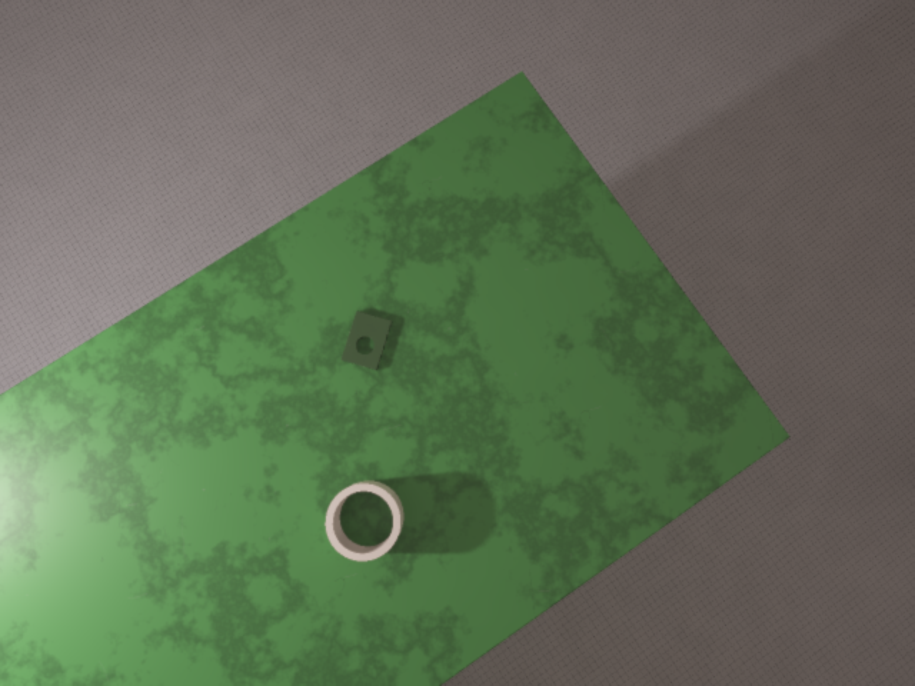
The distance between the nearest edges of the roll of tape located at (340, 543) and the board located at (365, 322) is 148 millimetres.
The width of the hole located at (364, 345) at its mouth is 25 millimetres.
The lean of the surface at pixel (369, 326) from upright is 90°.
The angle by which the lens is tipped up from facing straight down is 8°.
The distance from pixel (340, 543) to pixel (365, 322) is 290 millimetres.
